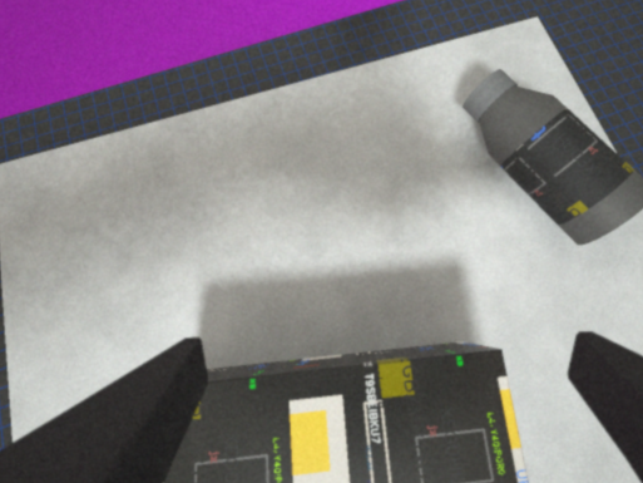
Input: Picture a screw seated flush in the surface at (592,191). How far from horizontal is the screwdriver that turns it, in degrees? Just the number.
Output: 57
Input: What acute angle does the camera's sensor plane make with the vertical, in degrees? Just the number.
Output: 78
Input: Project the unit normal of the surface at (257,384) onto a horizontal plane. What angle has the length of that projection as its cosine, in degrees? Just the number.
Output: 88
